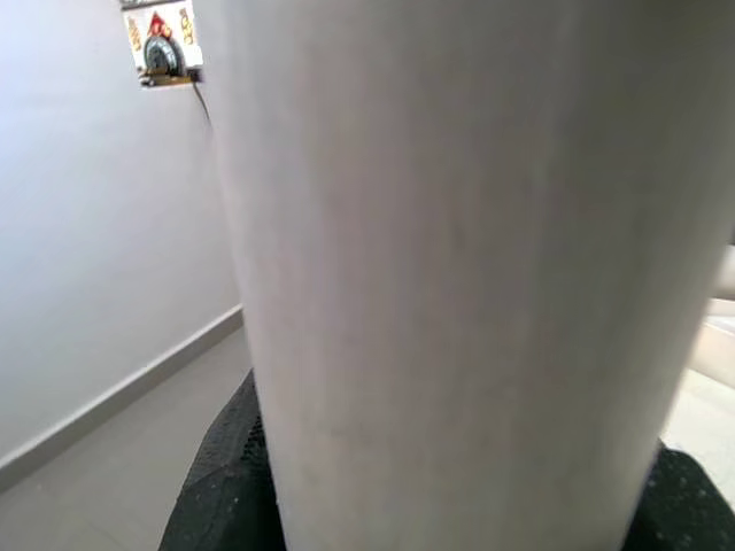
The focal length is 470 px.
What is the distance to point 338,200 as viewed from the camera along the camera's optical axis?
4.5 centimetres

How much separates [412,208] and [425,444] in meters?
0.03

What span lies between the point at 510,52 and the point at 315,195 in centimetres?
2.2

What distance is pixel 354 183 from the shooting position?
4.4 cm

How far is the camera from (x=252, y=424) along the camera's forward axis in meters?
0.07

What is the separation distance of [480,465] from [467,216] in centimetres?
3.1

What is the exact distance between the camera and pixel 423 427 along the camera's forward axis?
53 mm

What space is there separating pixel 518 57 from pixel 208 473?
0.06m

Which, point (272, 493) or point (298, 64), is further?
point (272, 493)

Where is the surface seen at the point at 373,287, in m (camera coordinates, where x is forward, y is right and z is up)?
(0.048, 0.000, -0.002)

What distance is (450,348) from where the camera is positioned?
0.05 meters

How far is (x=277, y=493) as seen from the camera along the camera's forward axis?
0.06 m

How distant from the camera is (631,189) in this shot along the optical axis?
0.04 m

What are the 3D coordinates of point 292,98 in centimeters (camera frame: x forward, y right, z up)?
(4.4, -0.7, 1.6)

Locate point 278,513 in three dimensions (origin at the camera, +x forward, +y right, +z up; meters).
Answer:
(0.064, -0.013, -0.033)

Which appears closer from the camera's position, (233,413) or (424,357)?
(424,357)

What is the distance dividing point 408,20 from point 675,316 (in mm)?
42

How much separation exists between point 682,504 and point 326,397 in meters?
0.05

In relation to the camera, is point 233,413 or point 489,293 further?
point 233,413

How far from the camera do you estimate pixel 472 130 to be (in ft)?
0.13

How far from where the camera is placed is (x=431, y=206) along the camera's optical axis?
4.4cm
